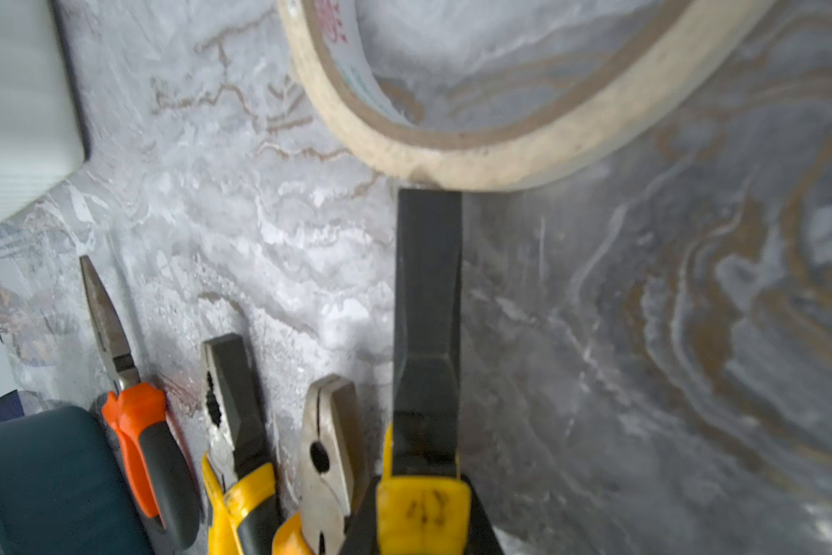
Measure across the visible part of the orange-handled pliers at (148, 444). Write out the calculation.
Real span ≈ 15.7 cm
Edge pixels: (80, 266), (188, 546)
Apparent span = √((188 − 80)² + (546 − 266)²) = 300 px
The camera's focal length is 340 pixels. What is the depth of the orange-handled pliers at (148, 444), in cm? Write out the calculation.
Depth = focal length × real span ÷ apparent span = 340 × 15.7 ÷ 300 = 17.8 cm
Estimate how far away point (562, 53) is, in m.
0.07
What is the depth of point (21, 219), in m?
0.28
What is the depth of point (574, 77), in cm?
6.5
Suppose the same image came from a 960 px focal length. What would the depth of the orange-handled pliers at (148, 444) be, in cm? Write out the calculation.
Depth = focal length × real span ÷ apparent span = 960 × 15.7 ÷ 300 = 50.2 cm
